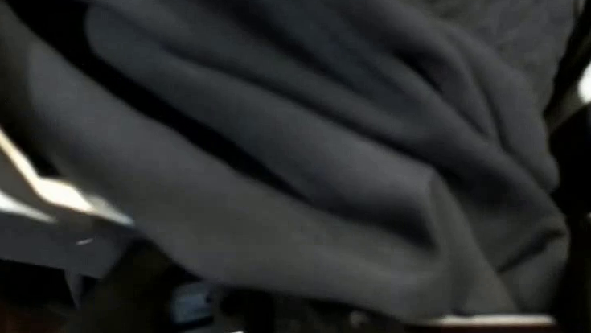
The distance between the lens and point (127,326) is 94 millimetres.
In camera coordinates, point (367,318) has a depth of 91 millimetres.
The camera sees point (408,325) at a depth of 95 millimetres.
